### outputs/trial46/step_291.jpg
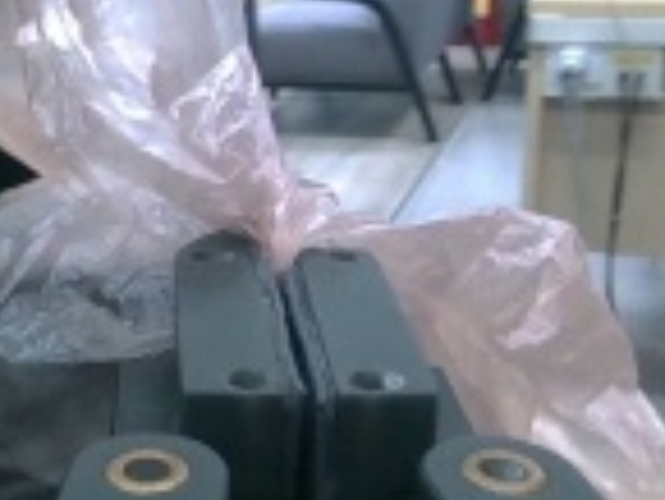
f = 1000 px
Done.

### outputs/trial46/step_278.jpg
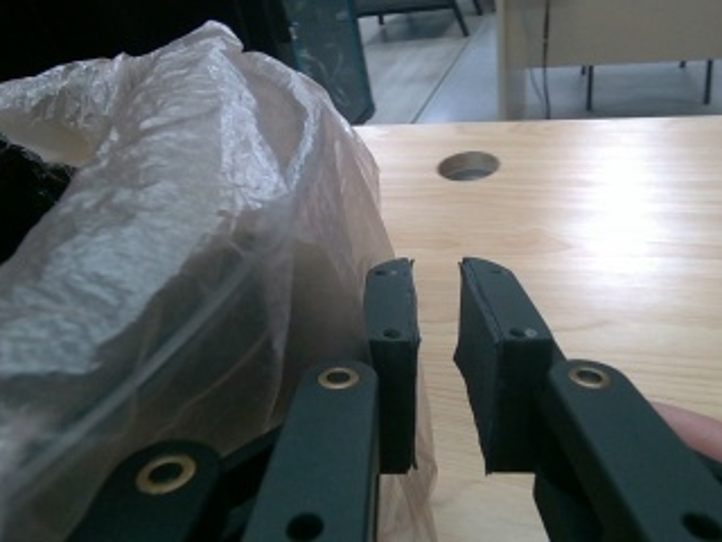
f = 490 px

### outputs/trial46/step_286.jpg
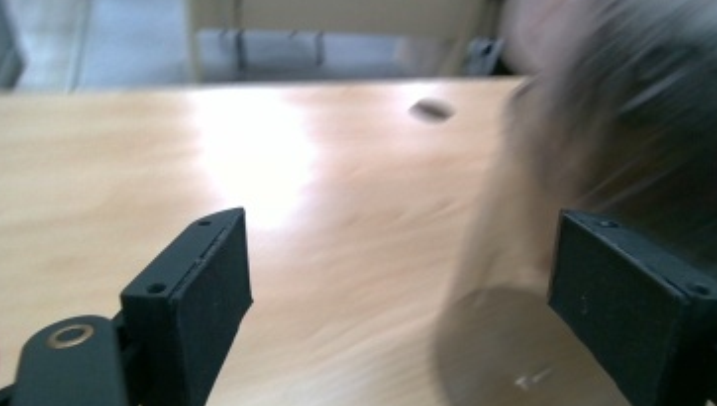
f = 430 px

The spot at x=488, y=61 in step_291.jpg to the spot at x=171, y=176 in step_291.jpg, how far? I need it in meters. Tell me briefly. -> 4.1 meters or so.
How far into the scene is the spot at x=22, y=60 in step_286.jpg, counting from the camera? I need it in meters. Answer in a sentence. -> The depth is 1.6 meters.
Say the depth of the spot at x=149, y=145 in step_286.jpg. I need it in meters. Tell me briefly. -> Roughly 0.4 meters from the viewpoint.
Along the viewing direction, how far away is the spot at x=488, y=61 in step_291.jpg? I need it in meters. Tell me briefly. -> Approximately 4.1 meters.
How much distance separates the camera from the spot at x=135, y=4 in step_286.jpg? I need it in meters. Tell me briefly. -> 2.4 meters from the camera.
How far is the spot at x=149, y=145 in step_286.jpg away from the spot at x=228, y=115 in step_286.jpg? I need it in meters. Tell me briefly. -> Straight line: 0.1 meters.
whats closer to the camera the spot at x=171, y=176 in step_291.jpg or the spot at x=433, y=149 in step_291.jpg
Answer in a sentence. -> The spot at x=171, y=176 in step_291.jpg is closest.
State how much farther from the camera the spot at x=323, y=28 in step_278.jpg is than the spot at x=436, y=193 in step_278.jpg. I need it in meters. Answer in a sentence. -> That's about 1.3 meters.
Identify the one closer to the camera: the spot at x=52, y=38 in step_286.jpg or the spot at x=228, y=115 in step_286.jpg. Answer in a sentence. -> It looks like the spot at x=228, y=115 in step_286.jpg is nearer.
